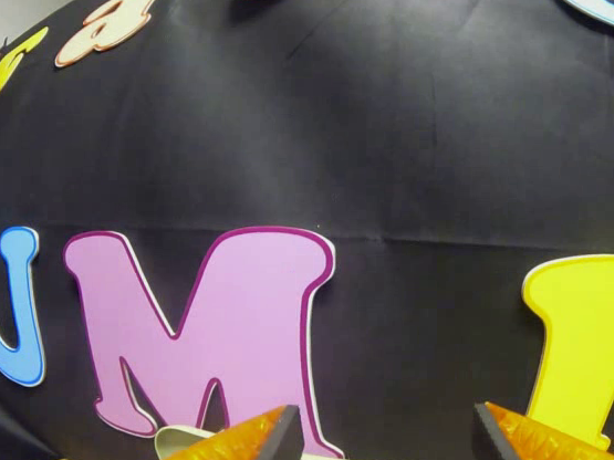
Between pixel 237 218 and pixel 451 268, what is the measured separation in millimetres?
201

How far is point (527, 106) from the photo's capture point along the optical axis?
0.267 m

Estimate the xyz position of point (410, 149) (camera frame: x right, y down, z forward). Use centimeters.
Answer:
(8.8, -8.1, 29.3)

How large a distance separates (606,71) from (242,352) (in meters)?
0.515

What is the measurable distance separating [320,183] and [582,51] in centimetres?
34.1

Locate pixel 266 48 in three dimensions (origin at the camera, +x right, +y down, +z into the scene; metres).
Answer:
(-0.059, -0.234, 0.353)

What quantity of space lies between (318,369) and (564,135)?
341 millimetres

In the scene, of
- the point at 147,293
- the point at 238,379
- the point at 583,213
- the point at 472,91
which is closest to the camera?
the point at 583,213

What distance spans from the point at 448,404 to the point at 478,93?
33.3 centimetres

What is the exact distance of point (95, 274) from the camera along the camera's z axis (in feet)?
1.220

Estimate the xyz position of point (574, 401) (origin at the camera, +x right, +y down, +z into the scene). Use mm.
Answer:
(246, 186, 224)

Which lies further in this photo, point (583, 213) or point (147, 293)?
point (147, 293)

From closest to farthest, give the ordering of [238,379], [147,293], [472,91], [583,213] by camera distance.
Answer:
1. [583,213]
2. [472,91]
3. [238,379]
4. [147,293]

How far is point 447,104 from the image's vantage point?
28.8cm

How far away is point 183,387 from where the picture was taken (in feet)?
1.100

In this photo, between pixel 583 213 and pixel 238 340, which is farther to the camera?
pixel 238 340

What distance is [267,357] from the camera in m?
0.310

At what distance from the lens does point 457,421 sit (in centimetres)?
26.0

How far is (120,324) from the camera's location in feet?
1.179

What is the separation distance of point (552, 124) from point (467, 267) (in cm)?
17.9

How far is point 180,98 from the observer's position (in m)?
0.371

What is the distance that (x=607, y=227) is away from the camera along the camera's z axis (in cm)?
23.2

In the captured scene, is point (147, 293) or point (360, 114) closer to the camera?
point (360, 114)
